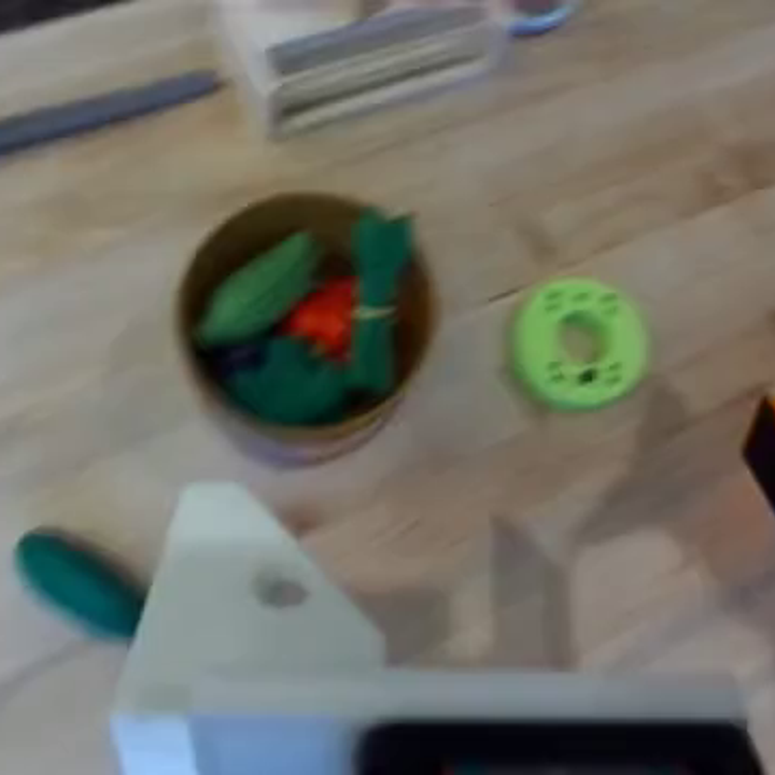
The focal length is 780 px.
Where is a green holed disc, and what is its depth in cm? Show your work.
Pixel: (580, 302)
Endpoints: (513, 344), (646, 344)
Size in pixels = 646 - 513 = 133 px
Actual size ≈ 8.9 cm
Depth = focal length * actual size / size in pixels = 780 * 8.9 / 133 = 52.2 cm
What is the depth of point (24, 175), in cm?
52.5
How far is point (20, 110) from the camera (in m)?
0.537
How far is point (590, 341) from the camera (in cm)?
52.9
